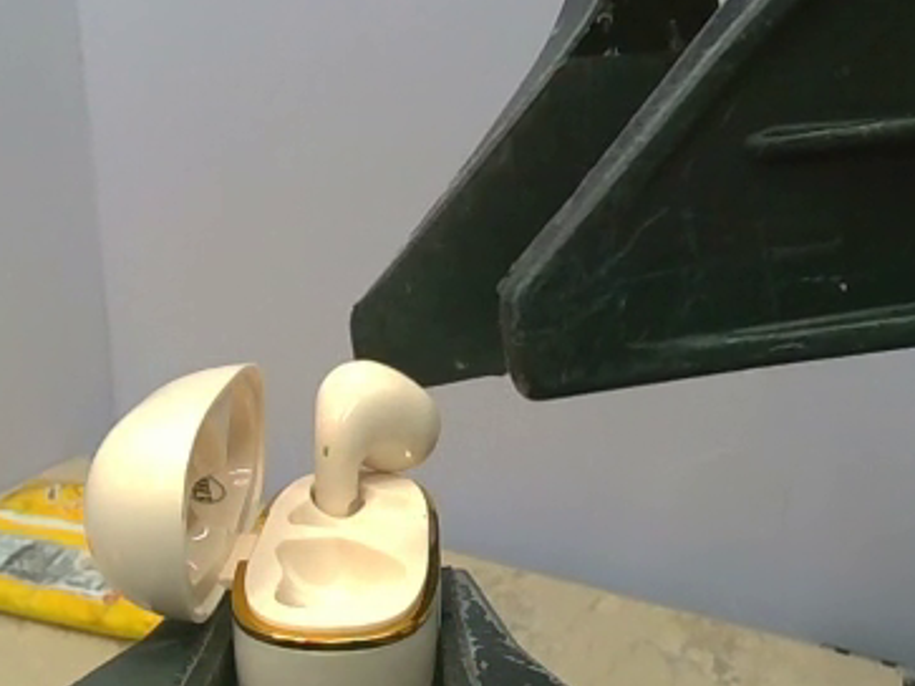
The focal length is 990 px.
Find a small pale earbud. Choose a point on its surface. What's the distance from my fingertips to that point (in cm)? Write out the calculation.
Where the fingertips would meet: pixel (347, 599), depth ≈ 14.8 cm
Small pale earbud: pixel (376, 422), depth ≈ 13.4 cm
Ahead = object depth - fingertip depth = 13.4 - 14.8 = -1.4 cm
Right of the fingertips ≈ 0.5 cm
Down from the fingertips ≈ -2.6 cm
Straight-line distance = √(ahead² + right² + down²) = √((-1.4)² + 0.5² + (-2.6)²) = 3.0 cm
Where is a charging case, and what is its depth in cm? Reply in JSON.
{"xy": [331, 593], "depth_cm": 11.0}
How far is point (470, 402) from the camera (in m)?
0.768
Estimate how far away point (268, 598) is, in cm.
10.7
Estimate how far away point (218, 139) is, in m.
0.796
